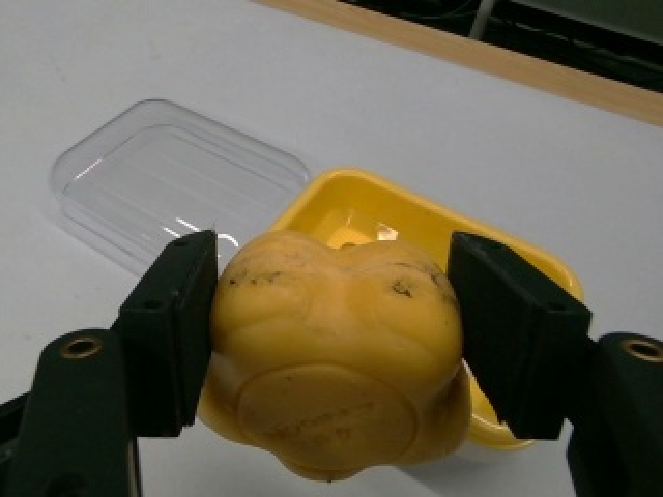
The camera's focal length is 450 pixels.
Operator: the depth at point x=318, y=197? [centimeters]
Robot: around 22.0 cm
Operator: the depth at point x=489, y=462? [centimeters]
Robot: around 18.5 cm
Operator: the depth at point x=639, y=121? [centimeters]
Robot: around 36.3 cm
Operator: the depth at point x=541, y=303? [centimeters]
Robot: around 7.4 cm
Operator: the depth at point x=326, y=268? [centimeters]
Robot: around 8.8 cm
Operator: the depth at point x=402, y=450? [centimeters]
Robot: around 8.9 cm
